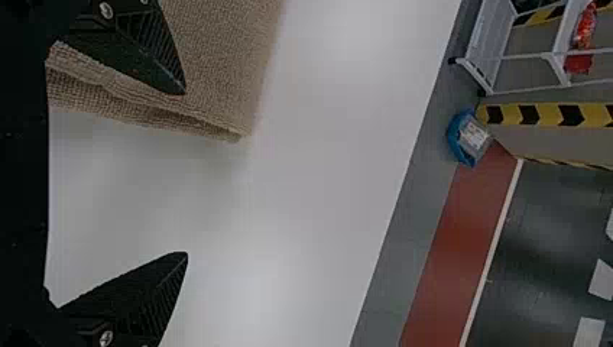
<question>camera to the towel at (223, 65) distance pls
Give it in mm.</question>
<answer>213 mm</answer>
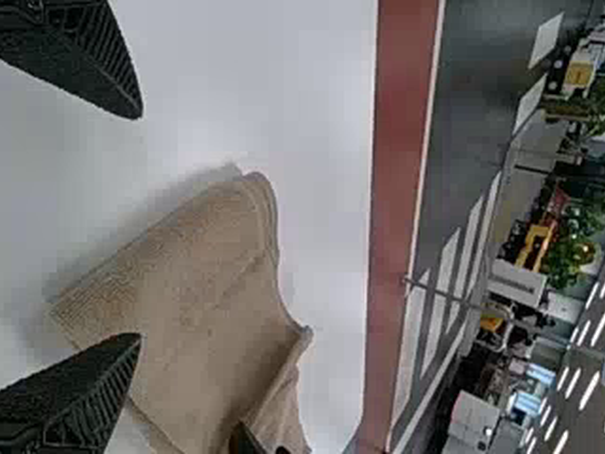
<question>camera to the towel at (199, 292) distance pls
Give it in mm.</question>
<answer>305 mm</answer>
